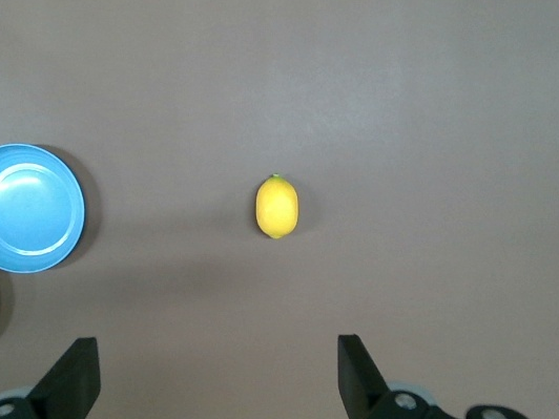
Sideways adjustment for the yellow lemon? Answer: Maybe 58 millimetres right.
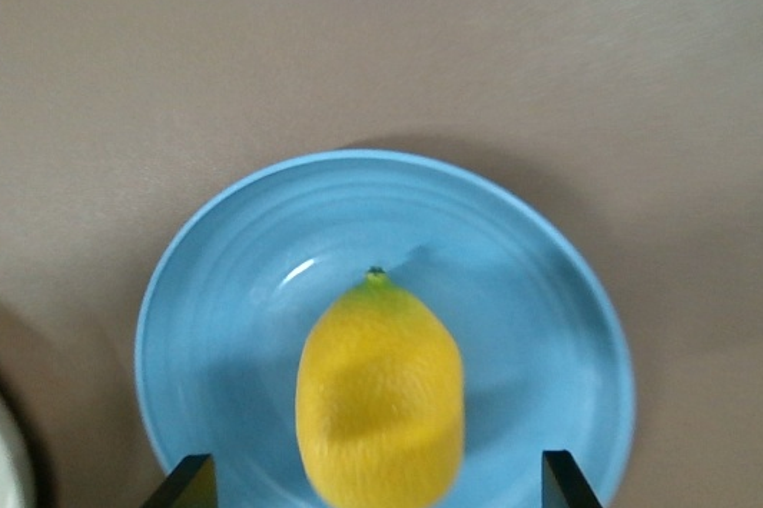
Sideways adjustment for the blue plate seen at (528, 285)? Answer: Maybe 54 millimetres right.
